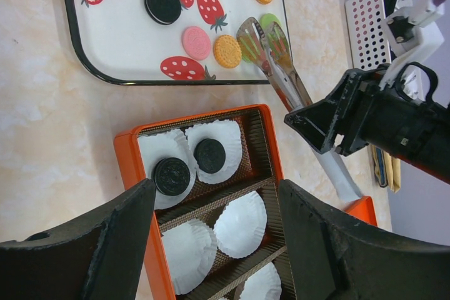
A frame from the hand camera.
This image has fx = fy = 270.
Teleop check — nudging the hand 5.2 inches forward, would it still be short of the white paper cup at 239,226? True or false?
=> false
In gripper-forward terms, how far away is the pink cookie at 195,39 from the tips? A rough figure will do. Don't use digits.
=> eleven inches
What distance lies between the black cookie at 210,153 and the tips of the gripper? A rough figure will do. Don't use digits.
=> eight inches
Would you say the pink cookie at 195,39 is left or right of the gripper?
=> left
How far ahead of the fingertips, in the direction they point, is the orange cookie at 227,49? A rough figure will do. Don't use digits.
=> eleven inches
